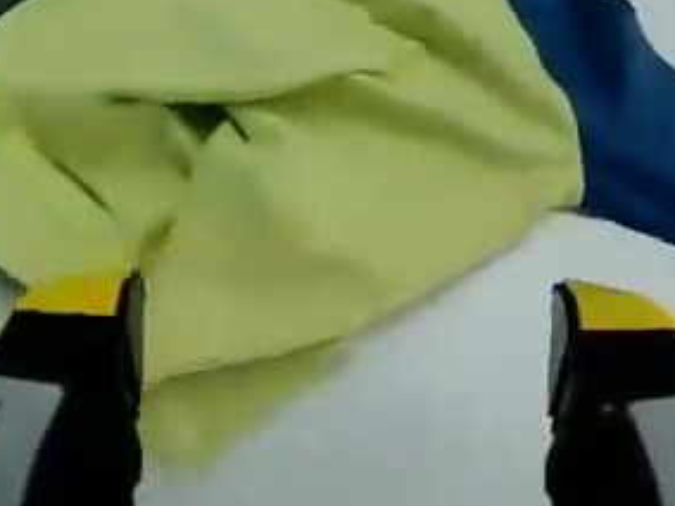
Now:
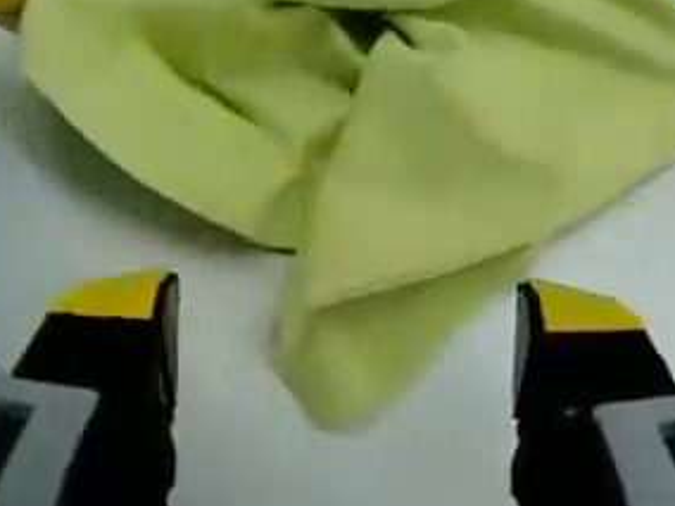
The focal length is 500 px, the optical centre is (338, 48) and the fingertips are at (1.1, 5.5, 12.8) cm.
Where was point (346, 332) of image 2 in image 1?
[184, 401]
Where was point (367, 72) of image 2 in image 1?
[196, 169]
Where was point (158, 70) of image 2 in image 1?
[30, 155]
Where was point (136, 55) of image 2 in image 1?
[12, 142]
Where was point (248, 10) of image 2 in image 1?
[95, 106]
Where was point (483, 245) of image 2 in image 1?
[296, 335]
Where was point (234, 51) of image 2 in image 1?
[92, 140]
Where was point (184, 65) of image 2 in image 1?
[51, 151]
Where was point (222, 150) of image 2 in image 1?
[73, 240]
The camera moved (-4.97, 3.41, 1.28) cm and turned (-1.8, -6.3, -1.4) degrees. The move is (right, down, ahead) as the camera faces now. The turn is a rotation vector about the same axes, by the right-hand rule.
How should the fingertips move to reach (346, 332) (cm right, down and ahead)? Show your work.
In image 1: (184, 401)
Lens distortion: too large to triangulate
Depth ≈ 13.9 cm
Right of the camera ≈ 0.2 cm
Down from the camera ≈ 8.9 cm
Offset = (right, down, depth) - fingertips = (0.2, 8.9, 13.9) - (1.1, 5.5, 12.8) = (-0.9, 3.4, 1.1) cm
Between the fingers? no
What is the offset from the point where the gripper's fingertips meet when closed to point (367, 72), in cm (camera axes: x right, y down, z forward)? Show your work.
In image 1: (196, 169)
Lens distortion: small
Corrected for the turn = (196, 169) rotated by (1.8, 6.3, 1.4) degrees = (252, 147)
Parallax in x = 252 - 367 = -115 px
Pixels from centre = 252 - 338 = -86 px
Depth = (focal length × move right - pixels from centre × move ahead) / parallax = (500 × (-4.97) - (-86) × 1.28) / (-115) = (-2485 - (-110.08)) / (-115) = -2374.92 / (-115) = 20.7 cm
Right of the camera = (x - centre x) × depth / focal length = (367 - 338) × 20.7 / 500 = 1.2 cm
Down from the camera = (y - centre y) × depth / focal length = (72 - 48) × 20.7 / 500 = 1.0 cm
Offset = (right, down, depth) - fingertips = (1.2, 1.0, 20.7) - (1.1, 5.5, 12.8) = (0.1, -4.5, 7.9) cm
Between the fingers? no
